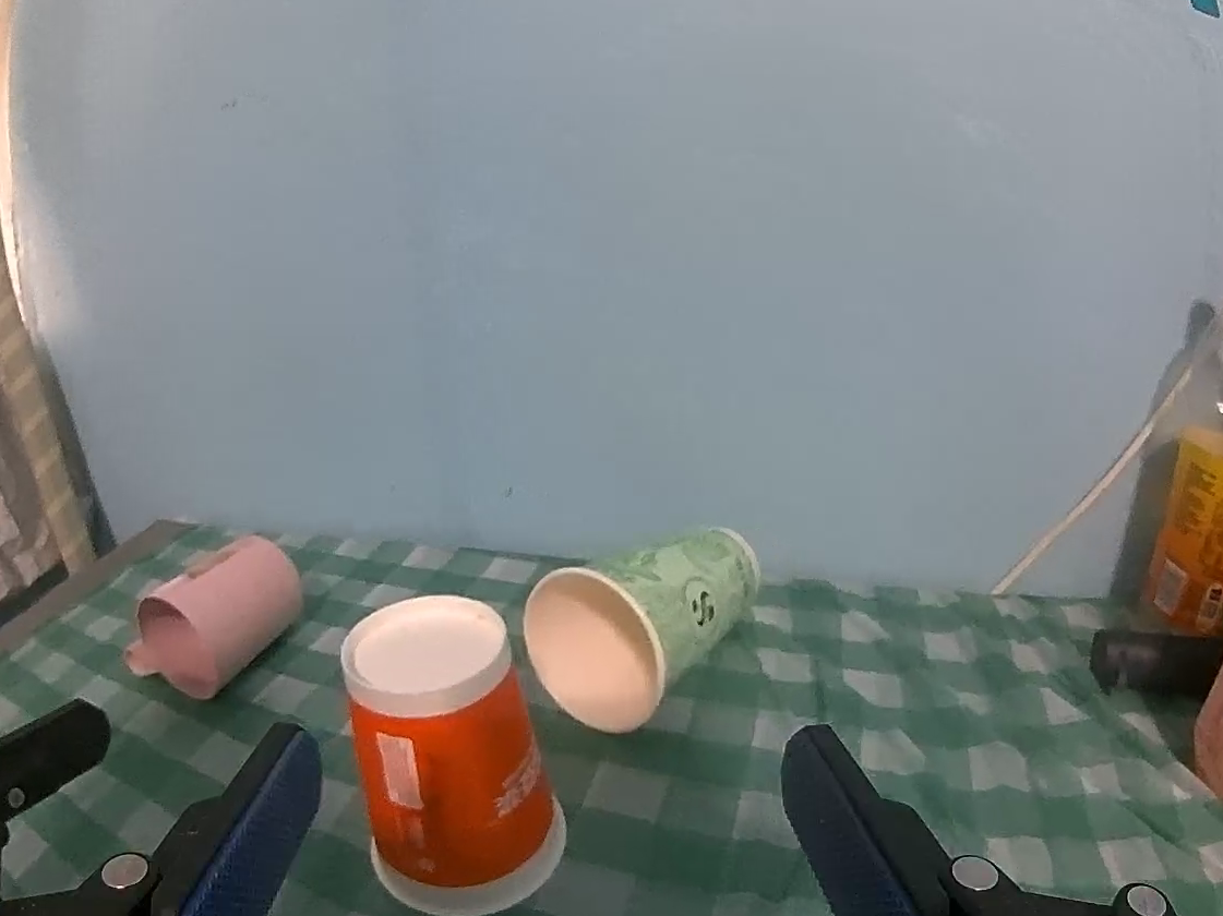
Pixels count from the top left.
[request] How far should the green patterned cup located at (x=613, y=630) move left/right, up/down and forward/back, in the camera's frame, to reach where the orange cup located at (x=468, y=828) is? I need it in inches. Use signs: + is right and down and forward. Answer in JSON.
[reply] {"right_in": -2.4, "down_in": 2.3, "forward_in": -4.5}
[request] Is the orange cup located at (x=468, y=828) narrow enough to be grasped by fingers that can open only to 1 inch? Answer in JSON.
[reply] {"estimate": false}
